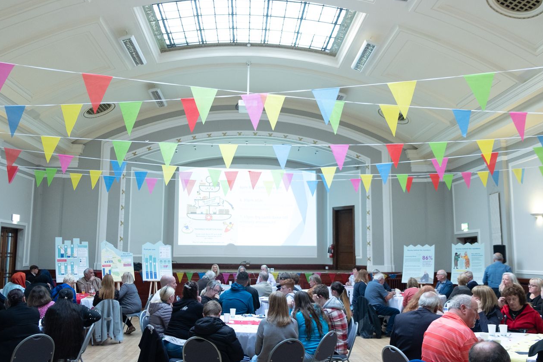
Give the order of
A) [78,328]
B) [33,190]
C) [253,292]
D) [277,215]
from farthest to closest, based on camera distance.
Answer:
[277,215] → [33,190] → [253,292] → [78,328]

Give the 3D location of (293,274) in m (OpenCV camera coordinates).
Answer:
(0.44, 1.88, 9.69)

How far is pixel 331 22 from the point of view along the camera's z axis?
8.79 metres

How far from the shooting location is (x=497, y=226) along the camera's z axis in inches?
404

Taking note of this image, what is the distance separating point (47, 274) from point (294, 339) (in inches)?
189

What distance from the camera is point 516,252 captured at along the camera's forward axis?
385 inches

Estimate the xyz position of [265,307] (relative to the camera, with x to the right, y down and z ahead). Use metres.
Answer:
(-0.09, 1.92, 7.24)

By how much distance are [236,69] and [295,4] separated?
2.40 metres

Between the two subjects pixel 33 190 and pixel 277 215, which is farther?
pixel 277 215

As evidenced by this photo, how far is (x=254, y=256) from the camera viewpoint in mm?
14631

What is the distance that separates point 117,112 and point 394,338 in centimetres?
1009

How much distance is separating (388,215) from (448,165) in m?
2.04

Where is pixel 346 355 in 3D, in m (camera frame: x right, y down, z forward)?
(0.80, 1.85, 5.08)

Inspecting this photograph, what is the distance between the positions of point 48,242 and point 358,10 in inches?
379

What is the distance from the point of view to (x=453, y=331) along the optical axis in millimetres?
3253

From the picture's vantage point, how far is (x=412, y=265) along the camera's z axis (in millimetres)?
11373

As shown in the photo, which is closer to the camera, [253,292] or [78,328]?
[78,328]

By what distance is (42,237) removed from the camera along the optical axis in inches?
489

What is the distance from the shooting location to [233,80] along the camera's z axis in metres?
11.0

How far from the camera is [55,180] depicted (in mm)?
12640

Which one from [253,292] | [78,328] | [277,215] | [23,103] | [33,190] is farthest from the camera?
[277,215]

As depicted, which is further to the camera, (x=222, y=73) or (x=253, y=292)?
(x=222, y=73)

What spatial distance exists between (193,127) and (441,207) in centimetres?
920
